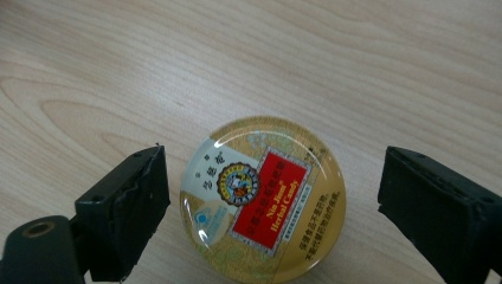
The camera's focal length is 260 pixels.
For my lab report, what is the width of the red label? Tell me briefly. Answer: Edge to edge, the red label spans 0.014 meters.
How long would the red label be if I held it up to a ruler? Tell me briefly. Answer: The estimated length of the red label is 0.035 meters.
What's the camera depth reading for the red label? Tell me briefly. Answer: In this image, the depth of the red label is roughly 0.103 meters.
